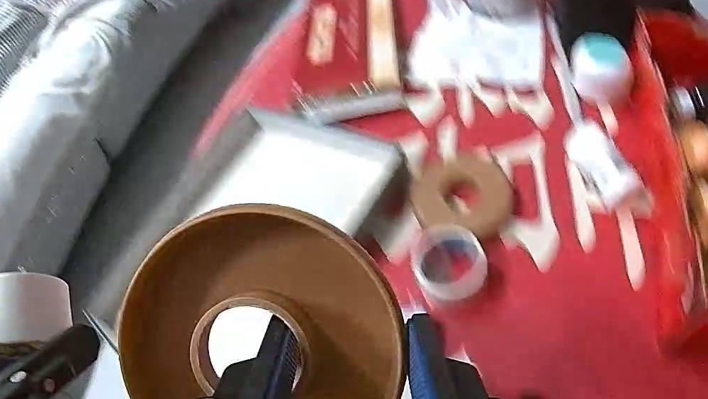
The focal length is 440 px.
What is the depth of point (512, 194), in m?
0.34
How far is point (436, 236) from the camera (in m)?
0.33
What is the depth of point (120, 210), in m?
1.14
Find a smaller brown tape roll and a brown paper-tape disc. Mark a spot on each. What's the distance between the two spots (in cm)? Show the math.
Smaller brown tape roll: at (431, 194), depth ≈ 36.1 cm
Brown paper-tape disc: at (281, 259), depth ≈ 12.7 cm
Offset in the image plane ≈ 9.2 cm
Depth offset = 36.1 − 12.7 = 23.4 cm
Total distance = √(offset in the image plane² + depth offset²) = √(9.2² + 23.4²) = 25.1 cm
